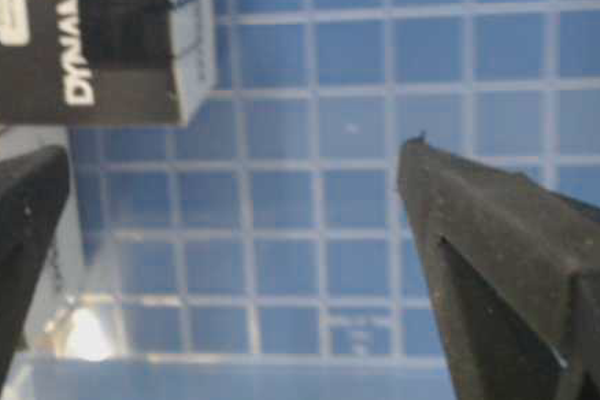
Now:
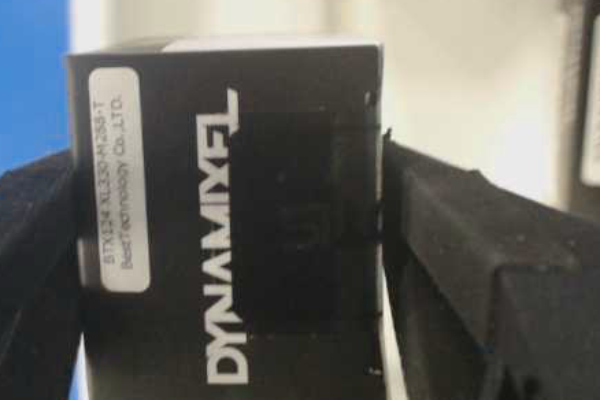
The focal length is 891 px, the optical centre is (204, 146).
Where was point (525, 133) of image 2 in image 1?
out of view
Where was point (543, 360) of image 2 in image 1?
on the gripper
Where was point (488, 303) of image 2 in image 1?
on the gripper
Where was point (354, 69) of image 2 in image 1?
moved
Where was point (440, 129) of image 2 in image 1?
out of view
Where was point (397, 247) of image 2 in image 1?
on the gripper
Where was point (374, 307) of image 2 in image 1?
moved
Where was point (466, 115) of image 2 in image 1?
out of view
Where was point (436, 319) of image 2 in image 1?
on the gripper
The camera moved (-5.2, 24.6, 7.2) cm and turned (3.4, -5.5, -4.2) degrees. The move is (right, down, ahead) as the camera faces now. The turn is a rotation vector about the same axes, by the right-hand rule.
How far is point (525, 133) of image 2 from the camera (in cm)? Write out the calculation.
Same point in image 1: out of view, so can't triangulate
Estimated depth ≈ 23.1 cm
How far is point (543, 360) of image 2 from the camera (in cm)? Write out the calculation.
Same point in image 1: it moves with the camera, so can't triangulate
Estimated depth ≈ 8.0 cm
